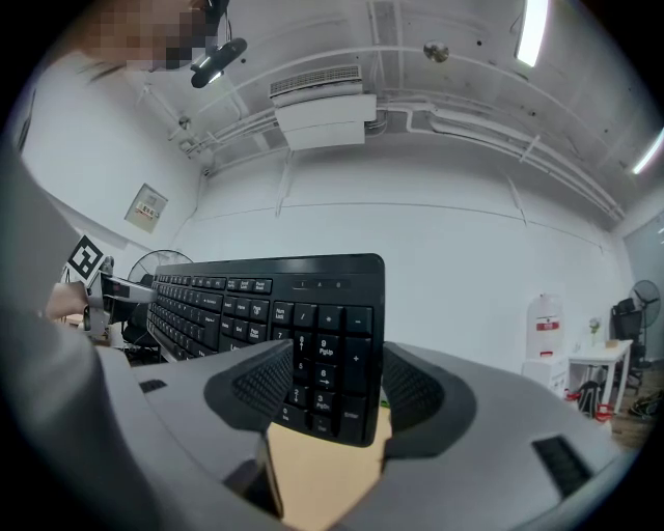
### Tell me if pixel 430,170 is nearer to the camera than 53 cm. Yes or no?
no

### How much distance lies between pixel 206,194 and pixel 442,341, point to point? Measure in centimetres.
approx 338.1 cm

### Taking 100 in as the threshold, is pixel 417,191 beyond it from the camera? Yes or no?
no

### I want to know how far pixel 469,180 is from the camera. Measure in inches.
Estimated at 47.3 in.

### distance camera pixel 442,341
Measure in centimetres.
85.9 cm or so.

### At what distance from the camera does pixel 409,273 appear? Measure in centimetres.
About 105.7 cm.

